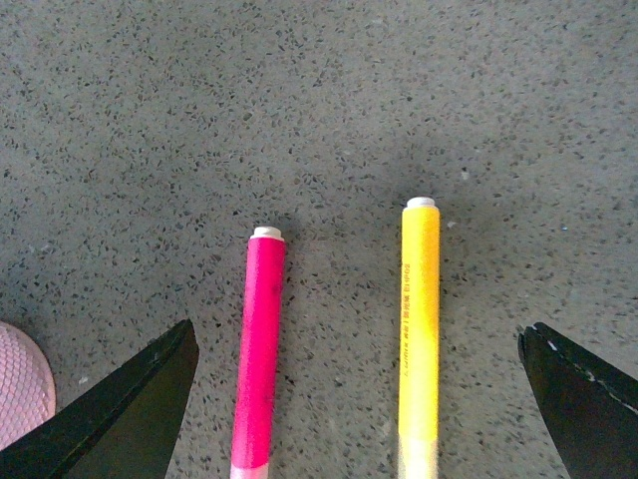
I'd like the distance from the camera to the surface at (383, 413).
0.156 metres.
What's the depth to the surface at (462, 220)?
Estimated at 0.164 metres.
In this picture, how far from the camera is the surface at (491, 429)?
Around 0.150 metres.
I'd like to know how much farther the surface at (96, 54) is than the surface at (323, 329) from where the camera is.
Approximately 0.034 metres.
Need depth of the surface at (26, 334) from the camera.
Estimated at 0.176 metres.
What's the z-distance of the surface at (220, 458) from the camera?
Estimated at 0.160 metres.
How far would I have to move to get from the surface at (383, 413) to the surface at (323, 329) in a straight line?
~0.040 metres
